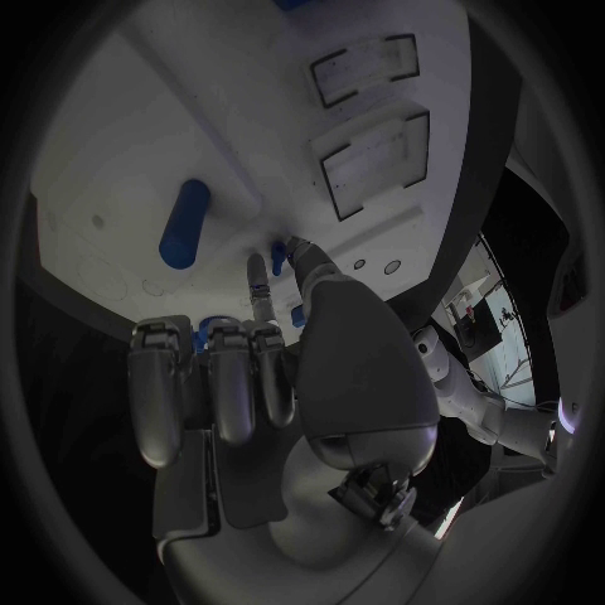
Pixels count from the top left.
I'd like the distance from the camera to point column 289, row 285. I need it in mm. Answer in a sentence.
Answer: Seen from the camera, point column 289, row 285 lies at a depth of 170 millimeters.
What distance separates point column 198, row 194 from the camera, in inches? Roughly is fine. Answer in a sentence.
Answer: The camera sees point column 198, row 194 at a depth of 3 inches.
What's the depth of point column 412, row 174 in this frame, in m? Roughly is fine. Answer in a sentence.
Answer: Point column 412, row 174 has a depth from the camera of 0.08 meters.
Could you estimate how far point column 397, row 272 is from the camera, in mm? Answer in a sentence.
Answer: The estimated depth of point column 397, row 272 from the camera is 194 millimeters.
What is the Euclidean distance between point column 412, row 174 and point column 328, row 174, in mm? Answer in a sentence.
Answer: A straight line from point column 412, row 174 to point column 328, row 174 would be 57 millimeters long.
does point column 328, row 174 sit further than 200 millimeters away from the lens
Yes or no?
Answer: no
